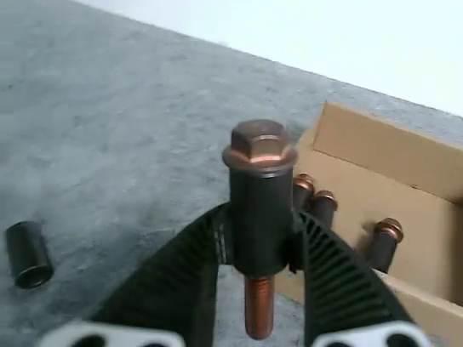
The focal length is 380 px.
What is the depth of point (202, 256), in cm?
9.6
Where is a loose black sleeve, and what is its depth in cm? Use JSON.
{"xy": [25, 255], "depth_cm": 20.1}
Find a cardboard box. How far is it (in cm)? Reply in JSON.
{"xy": [408, 150], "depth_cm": 30.9}
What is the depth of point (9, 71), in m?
0.35
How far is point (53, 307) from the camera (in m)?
0.20
